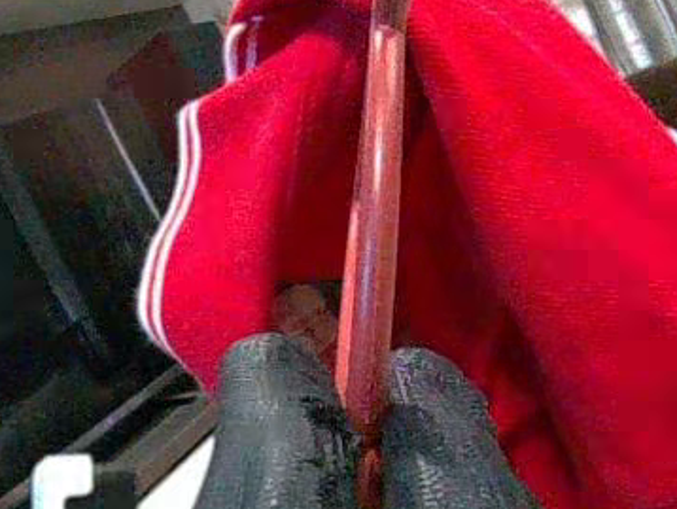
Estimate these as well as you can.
Input: Guess how far point column 538, row 59 is from the lens. Give it in cm. Reply in plain English.
Output: Roughly 17.9 cm from the viewpoint.
Input: What is the depth value of point column 250, row 106 in cm? Reply in plain English.
Output: 19.9 cm.
Input: Range to point column 241, row 269 in cm? Reply in plain English.
Output: Estimated at 18.7 cm.
Input: What depth does the camera see point column 239, row 309 at in cm? Reply in plain English.
Output: Depth: 18.6 cm.
Input: what's the real distance point column 507, row 29 to point column 250, row 95
Give it in cm. Reply in plain English.
Output: Roughly 6.4 cm in a straight line.
